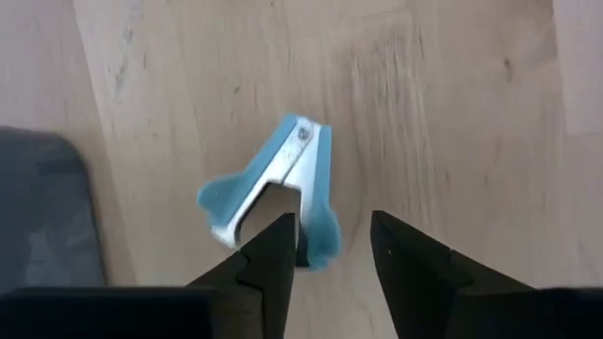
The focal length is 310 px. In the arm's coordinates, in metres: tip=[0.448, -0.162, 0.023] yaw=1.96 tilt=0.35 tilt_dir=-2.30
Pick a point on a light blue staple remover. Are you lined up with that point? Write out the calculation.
Light blue staple remover: pixel (289, 164)
Going straight down, the gripper lands at: (332, 223)
Gap right in the picture ≈ -0.015 m
Gap up in the picture ≈ 0.020 m
Picture right, in the arm's axes = (cos(yaw), sin(yaw)) = (cos(1.96), sin(1.96)) = (-0.379, 0.925)
Picture up, in the arm's axes = (-sin(yaw), cos(yaw)) = (-0.925, -0.379)
Move = gap right × picture right + gap up × picture up = -0.015 × (-0.379, 0.925) + 0.020 × (-0.925, -0.379) = (-0.013, -0.021) m
New position = tip + move = (0.448, -0.162) + (-0.013, -0.021) = (0.435, -0.183) m
Distance to move = √((-0.013)² + (-0.021)²) = 0.025 m
Lined up (within 0.02 m)? 0.025 ≥ 0.02, so no
